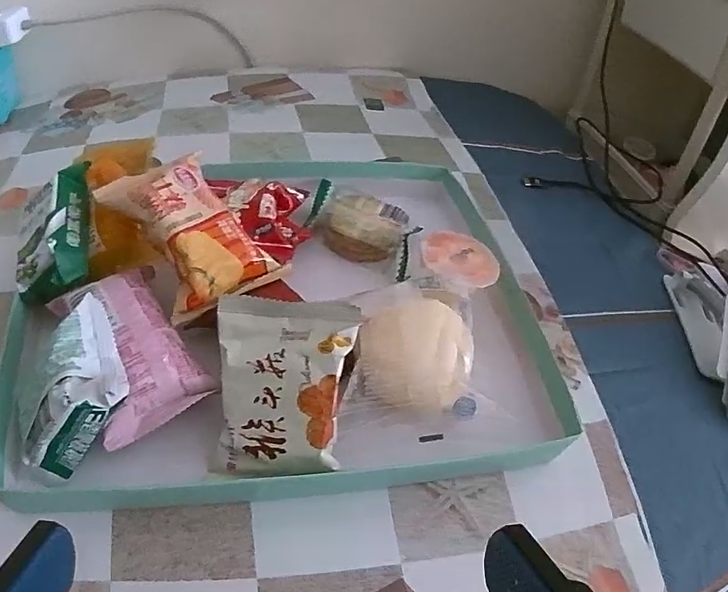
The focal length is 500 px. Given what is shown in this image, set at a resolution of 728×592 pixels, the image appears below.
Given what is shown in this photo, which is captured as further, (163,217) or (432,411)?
(432,411)

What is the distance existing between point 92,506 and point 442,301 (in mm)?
194

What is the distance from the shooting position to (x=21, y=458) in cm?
18.9

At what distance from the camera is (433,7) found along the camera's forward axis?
535 millimetres

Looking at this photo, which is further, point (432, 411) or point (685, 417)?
point (685, 417)

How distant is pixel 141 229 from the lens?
0.822 ft

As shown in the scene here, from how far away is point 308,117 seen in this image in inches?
18.29

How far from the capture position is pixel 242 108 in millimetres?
463

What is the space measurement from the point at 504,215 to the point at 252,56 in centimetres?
34.6

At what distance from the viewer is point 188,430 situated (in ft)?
0.742

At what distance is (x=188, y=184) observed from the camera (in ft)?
0.815

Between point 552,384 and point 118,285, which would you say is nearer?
point 118,285

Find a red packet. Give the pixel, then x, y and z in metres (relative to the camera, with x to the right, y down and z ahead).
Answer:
(267, 212), at (-0.056, -0.051, 0.288)

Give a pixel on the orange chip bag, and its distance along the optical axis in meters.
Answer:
(199, 240), 0.237 meters

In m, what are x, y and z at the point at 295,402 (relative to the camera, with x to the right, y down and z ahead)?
(-0.029, 0.045, 0.207)

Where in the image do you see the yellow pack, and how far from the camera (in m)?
[117,241], 0.257 m

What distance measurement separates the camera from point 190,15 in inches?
18.58

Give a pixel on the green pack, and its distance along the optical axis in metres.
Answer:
(62, 240), 0.230 metres

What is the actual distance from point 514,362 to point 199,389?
18.5 centimetres

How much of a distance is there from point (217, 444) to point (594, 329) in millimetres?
272

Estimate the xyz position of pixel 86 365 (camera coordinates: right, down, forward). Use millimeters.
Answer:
(-117, 27, 186)
